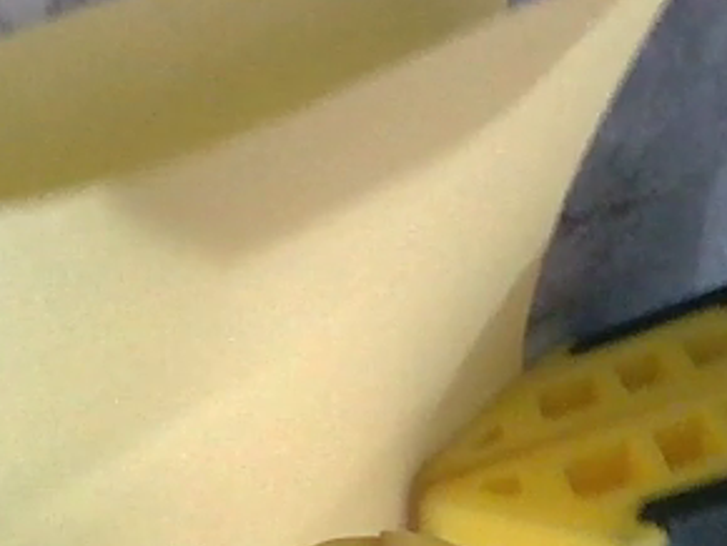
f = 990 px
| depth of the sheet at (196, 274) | 98 mm |
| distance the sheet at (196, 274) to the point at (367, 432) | 46 mm |
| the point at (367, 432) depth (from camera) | 135 mm |
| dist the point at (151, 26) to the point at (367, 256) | 38 mm |
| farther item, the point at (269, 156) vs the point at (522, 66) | the point at (522, 66) |
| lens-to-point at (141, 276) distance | 94 mm |
